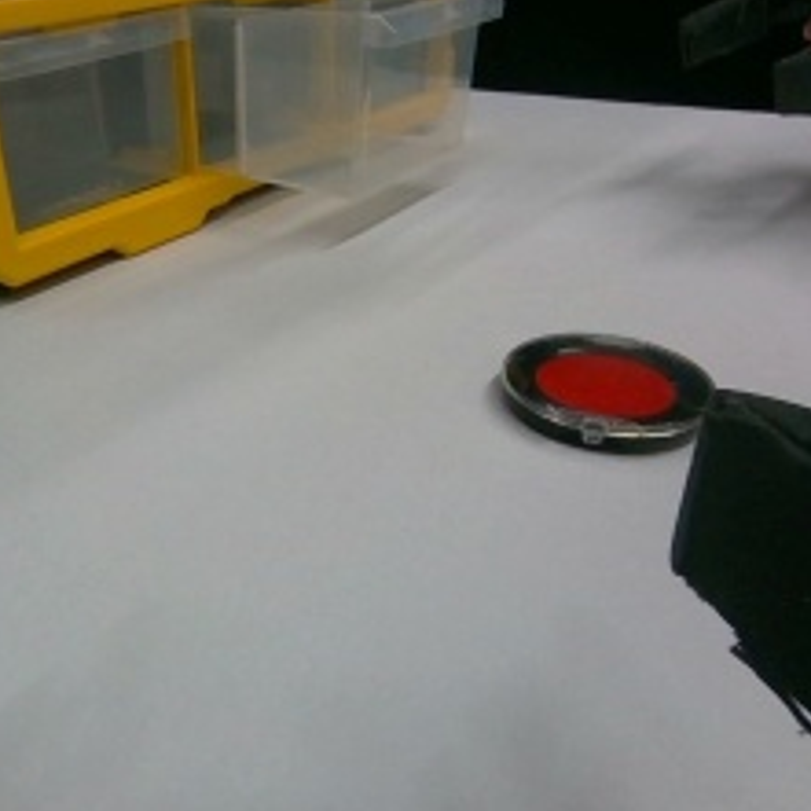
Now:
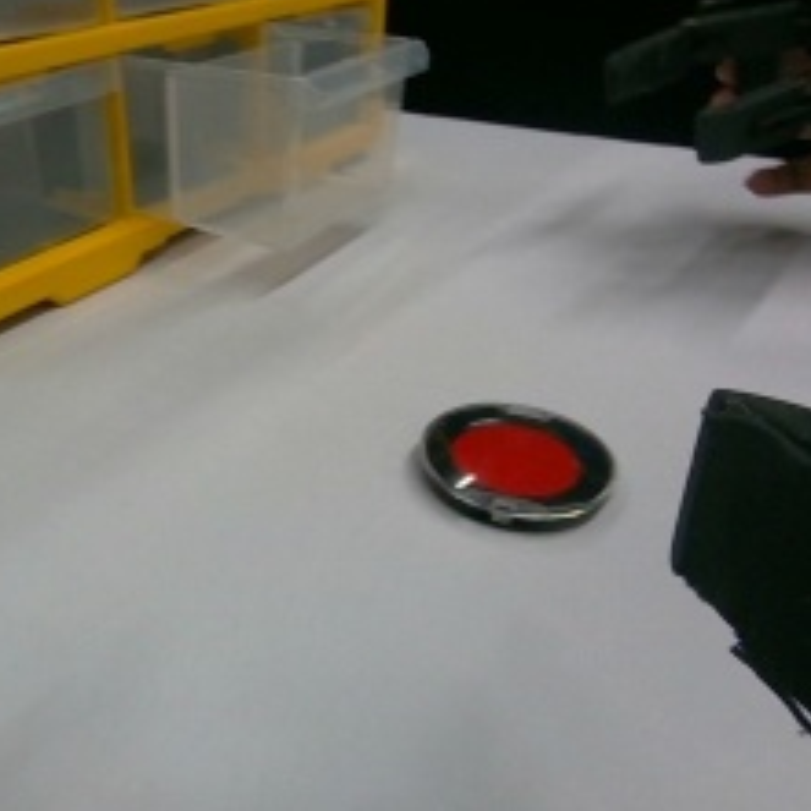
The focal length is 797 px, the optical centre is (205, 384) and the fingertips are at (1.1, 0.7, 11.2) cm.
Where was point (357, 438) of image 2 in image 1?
[432, 370]
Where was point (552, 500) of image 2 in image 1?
[646, 420]
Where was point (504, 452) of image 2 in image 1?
[592, 378]
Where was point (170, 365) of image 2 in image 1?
[236, 307]
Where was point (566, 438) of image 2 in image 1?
[659, 364]
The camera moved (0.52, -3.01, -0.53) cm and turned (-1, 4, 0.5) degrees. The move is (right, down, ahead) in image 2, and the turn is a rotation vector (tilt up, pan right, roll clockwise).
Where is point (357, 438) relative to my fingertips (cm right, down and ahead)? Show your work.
Same point in image 1: (432, 370)
Lens distortion: small
Without the rotation = (432, 370) rotated by (1, -4, -0.5) degrees = (373, 355)
Disparity in y = 355 − 438 = -83 px
Pixels from centre = 355 − 384 = -29 px
Depth = (focal length × move down − pixels from centre × move ahead) / disparity = (797 × (-3.01) − (-29) × (-0.53)) / (-83) = (-2398.97 − 15.37) / (-83) = -2414.34 / (-83) = 29.1 cm
Right of the camera = (x − centre x) × depth / focal length = (357 − 205) × 29.1 / 797 = 5.5 cm
Down from the camera = (y − centre y) × depth / focal length = (438 − 384) × 29.1 / 797 = 2.0 cm
From the fingertips = (right, down, depth) − fingertips = (5.5, 2.0, 29.1) − (1.1, 0.7, 11.2) = (4.4, 1.3, 17.9) cm
Between the fingers? no
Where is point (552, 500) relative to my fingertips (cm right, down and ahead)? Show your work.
Same point in image 1: (646, 420)
Lens distortion: small
Without the rotation = (646, 420) rotated by (1, -4, -0.5) degrees = (576, 402)
Disparity in y = 402 − 500 = -98 px
Pixels from centre = 402 − 384 = 18 px
Depth = (focal length × move down − pixels from centre × move ahead) / disparity = (797 × (-3.01) − 18 × (-0.53)) / (-98) = (-2398.97 − (-9.54)) / (-98) = -2389.43 / (-98) = 24.4 cm
Right of the camera = (x − centre x) × depth / focal length = (552 − 205) × 24.4 / 797 = 10.6 cm
Down from the camera = (y − centre y) × depth / focal length = (500 − 384) × 24.4 / 797 = 3.6 cm
From the fingertips = (right, down, depth) − fingertips = (10.6, 3.6, 24.4) − (1.1, 0.7, 11.2) = (9.5, 2.9, 13.2) cm
Between the fingers? no
